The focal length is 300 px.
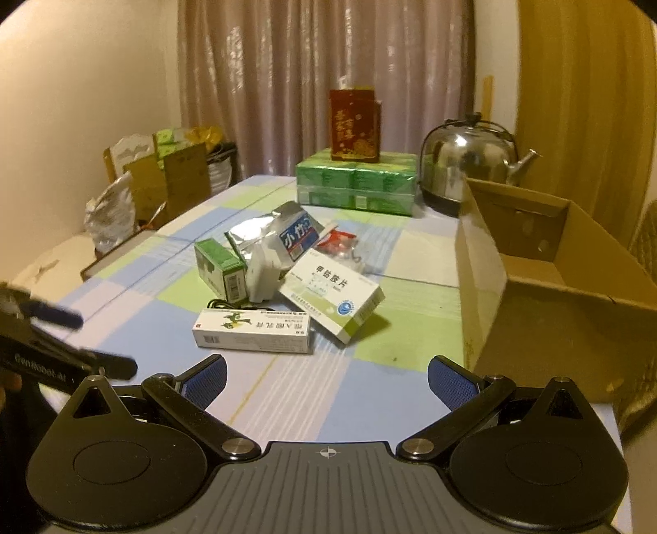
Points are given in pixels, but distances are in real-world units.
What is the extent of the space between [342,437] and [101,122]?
2.093 meters

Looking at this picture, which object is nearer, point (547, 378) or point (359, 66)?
point (547, 378)

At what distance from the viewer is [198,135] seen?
1548 mm

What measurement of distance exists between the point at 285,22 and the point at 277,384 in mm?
1824

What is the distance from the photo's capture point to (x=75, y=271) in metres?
0.964

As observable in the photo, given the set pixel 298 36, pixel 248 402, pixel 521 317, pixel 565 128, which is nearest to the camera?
pixel 521 317

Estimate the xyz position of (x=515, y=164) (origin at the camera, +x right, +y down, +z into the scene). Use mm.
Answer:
(417, -265, 552)

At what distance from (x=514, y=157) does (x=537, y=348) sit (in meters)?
0.546

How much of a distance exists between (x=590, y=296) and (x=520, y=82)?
0.710 metres

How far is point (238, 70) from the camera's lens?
1.485m

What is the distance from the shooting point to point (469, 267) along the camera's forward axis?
13.65 inches

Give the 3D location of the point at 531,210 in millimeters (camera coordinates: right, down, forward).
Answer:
(355, -128, 442)

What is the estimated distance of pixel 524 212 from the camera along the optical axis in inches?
17.63

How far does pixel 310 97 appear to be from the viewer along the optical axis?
1.445 m

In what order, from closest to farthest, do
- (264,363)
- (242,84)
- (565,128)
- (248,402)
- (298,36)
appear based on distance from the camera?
1. (248,402)
2. (264,363)
3. (565,128)
4. (298,36)
5. (242,84)

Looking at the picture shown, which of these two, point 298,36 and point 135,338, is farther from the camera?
point 298,36

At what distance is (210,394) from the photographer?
0.107 metres

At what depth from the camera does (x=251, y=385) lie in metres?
0.283

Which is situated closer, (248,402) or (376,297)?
(248,402)

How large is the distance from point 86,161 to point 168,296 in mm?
1691

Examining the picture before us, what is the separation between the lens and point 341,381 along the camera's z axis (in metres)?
0.289

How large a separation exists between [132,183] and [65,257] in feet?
1.672

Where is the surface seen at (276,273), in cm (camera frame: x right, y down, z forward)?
(-6.4, -1.3, 37.9)
